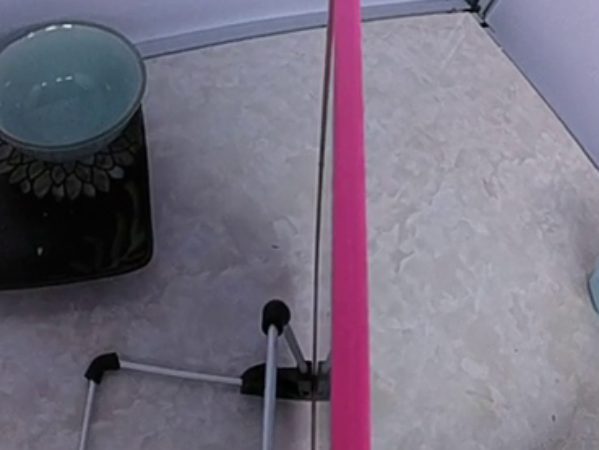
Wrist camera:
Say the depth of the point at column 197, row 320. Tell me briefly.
Its depth is about 15 inches.
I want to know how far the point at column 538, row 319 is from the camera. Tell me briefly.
It's roughly 18 inches from the lens.
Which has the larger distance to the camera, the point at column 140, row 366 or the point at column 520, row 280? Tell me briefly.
It would be the point at column 520, row 280.
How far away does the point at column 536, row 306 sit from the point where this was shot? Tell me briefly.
That's 19 inches.
